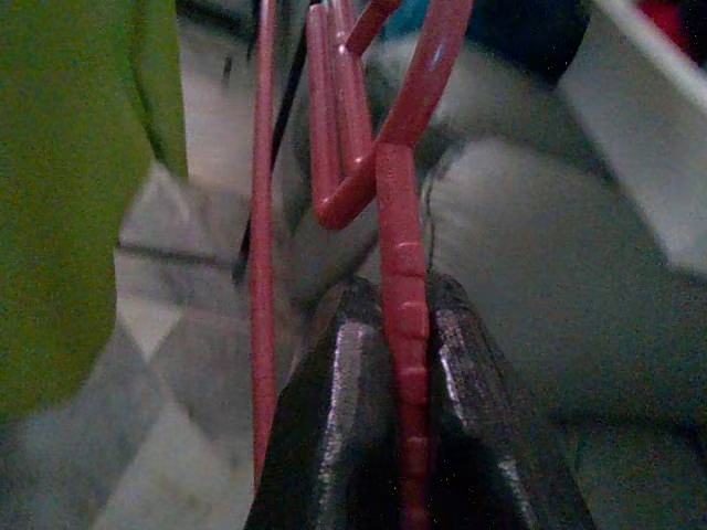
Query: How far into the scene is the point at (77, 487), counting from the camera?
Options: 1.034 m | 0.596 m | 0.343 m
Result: 0.596 m
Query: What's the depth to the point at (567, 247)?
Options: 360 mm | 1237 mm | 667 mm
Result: 360 mm
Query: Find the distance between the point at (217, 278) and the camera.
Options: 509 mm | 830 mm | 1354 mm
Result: 830 mm
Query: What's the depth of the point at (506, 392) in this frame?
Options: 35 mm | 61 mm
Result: 61 mm
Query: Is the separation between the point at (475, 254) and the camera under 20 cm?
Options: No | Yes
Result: No
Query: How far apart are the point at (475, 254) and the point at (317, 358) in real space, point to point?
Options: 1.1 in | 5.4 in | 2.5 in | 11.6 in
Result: 11.6 in
